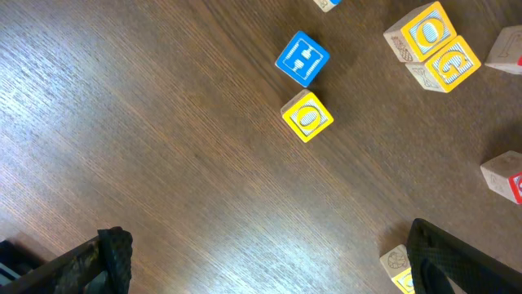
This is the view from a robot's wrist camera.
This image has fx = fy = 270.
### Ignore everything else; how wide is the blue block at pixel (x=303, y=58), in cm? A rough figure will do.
3 centimeters.

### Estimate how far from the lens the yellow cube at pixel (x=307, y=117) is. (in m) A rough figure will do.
0.21 meters.

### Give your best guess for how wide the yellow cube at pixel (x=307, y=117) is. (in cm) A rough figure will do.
3 centimeters.

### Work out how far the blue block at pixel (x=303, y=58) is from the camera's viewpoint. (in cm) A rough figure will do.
20 centimeters.

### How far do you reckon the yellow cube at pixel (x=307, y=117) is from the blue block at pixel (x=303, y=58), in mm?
45 millimeters.

